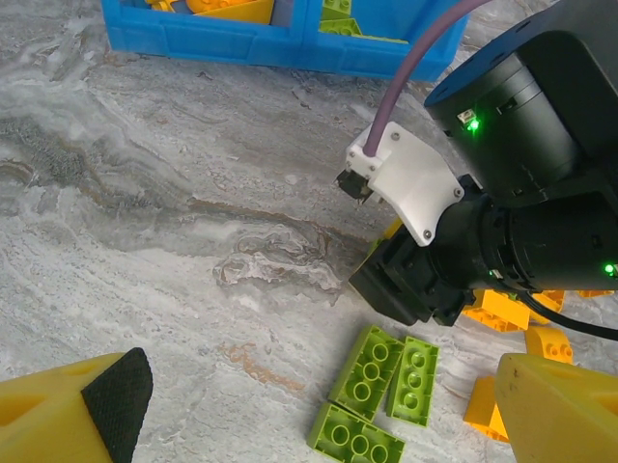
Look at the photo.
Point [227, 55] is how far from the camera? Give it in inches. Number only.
12.9
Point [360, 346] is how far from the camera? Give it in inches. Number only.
11.4
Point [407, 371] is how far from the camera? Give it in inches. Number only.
12.0
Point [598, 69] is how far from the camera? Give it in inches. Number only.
4.8
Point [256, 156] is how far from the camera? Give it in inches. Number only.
13.3
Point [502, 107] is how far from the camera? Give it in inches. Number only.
5.6
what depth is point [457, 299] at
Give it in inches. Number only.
9.7
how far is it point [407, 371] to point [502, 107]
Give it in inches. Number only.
9.0
